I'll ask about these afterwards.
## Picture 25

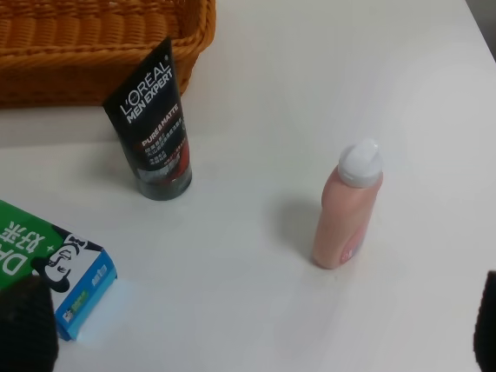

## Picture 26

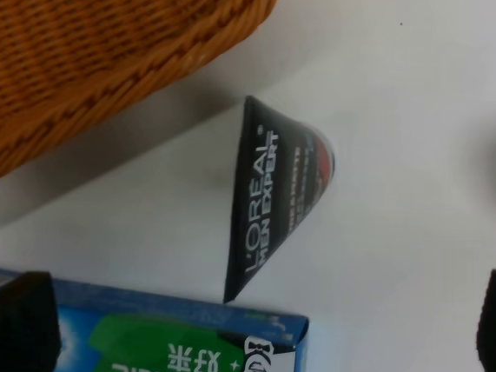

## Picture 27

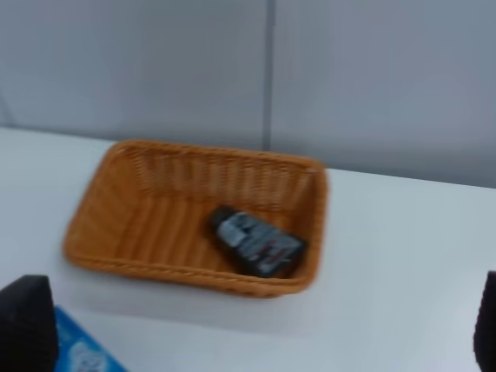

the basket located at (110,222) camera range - 67.8 cm
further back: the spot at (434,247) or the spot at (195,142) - the spot at (195,142)
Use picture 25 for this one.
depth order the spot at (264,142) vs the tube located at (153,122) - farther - the spot at (264,142)
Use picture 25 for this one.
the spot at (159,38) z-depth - 54.8 cm
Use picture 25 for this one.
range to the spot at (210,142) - 48.7 cm
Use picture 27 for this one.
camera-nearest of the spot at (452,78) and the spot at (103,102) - the spot at (452,78)
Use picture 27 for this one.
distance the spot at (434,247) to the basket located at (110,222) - 42.6 cm
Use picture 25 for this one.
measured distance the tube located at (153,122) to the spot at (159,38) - 19.9 cm
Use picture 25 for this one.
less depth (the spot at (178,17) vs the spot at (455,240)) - the spot at (455,240)
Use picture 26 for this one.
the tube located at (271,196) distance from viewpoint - 21.0 cm
